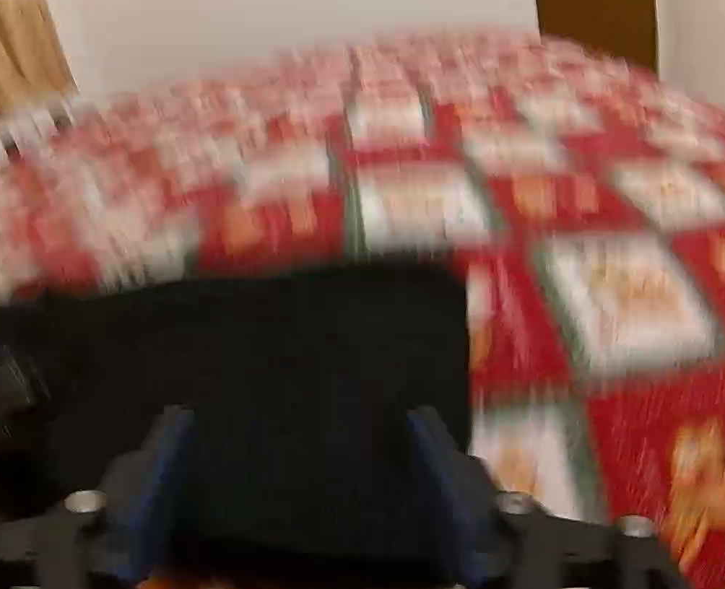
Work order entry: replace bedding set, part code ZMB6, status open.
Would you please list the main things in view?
In view are a patterned bed cover, a dark piece of material, a gripper, a pale wall, a brown panel and some tan fabric at the upper left.
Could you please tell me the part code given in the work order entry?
The part code is ZMB6.
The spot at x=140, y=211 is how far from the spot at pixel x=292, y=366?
Around 0.30 m
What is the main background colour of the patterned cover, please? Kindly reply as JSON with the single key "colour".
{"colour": "red"}
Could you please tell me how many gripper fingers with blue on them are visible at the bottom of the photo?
There are two gripper fingers with blue on them.
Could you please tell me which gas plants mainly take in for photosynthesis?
Carbon dioxide
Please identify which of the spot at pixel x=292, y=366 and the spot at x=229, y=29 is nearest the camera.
The spot at pixel x=292, y=366
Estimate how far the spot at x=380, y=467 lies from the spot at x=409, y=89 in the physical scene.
Around 0.55 m
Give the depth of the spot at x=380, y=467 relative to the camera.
Around 0.14 m
